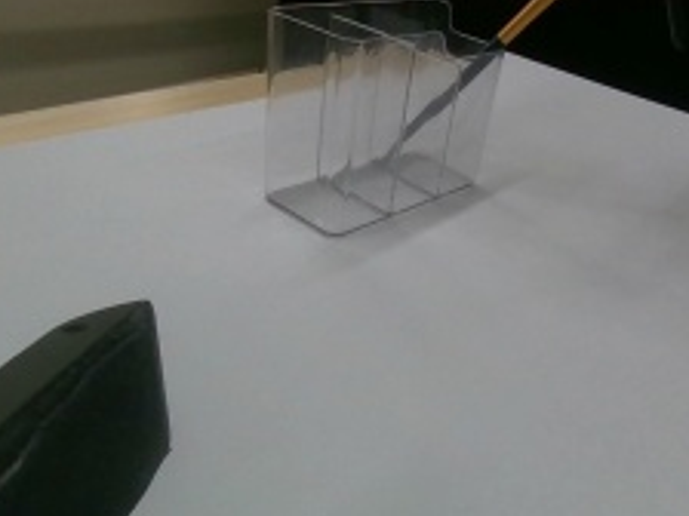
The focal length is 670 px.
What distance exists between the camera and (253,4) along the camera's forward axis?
6.167 feet

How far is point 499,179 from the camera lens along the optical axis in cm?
43.4

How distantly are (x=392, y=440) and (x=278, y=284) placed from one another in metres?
0.104

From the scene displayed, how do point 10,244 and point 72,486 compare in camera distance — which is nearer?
point 72,486

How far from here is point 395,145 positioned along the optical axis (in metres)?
0.346

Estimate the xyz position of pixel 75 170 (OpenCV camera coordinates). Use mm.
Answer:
(-147, -48, 385)

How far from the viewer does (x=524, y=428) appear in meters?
0.241

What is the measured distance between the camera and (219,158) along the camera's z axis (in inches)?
16.40

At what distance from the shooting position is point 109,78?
5.449ft

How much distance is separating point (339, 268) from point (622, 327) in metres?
0.137

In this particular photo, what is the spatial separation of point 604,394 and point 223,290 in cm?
16.8

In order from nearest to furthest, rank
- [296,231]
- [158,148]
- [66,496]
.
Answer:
1. [66,496]
2. [296,231]
3. [158,148]

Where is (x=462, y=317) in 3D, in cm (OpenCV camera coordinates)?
(5.4, 2.7, 29.9)

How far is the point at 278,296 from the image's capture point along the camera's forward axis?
30.0 centimetres

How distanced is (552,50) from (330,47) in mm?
789

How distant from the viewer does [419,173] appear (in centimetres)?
37.2

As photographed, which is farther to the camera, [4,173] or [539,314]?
[4,173]

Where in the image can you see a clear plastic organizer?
(376, 112)
